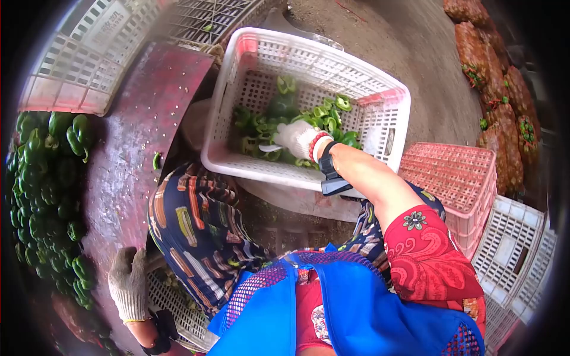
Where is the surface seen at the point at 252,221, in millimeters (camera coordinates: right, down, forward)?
(-125, 137, 720)

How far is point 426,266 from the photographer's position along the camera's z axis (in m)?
0.14

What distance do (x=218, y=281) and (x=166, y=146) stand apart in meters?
0.27

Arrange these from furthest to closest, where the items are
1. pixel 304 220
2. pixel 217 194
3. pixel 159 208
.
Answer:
pixel 304 220 > pixel 217 194 > pixel 159 208

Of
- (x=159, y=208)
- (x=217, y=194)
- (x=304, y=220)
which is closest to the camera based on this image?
(x=159, y=208)

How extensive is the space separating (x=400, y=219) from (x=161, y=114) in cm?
44.3

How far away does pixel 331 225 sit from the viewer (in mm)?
779

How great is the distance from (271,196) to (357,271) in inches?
20.32

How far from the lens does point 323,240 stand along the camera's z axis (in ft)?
2.62

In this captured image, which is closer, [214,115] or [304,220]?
[214,115]

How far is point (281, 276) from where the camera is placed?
230mm

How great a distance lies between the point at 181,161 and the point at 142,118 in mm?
320

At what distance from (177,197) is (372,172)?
303mm

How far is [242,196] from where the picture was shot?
27.42 inches

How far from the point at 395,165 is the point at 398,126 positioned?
121mm

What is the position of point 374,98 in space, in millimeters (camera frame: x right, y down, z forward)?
(327, -321, 544)

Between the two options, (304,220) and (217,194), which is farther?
(304,220)

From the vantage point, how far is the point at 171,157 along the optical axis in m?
0.58

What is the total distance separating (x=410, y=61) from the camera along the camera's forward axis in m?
0.65

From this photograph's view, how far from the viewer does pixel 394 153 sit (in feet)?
1.49

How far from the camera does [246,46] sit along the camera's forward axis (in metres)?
0.37

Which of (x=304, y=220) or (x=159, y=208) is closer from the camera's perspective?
(x=159, y=208)

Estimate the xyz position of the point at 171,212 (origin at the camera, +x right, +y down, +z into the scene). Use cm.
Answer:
(-15.7, 3.4, 22.0)
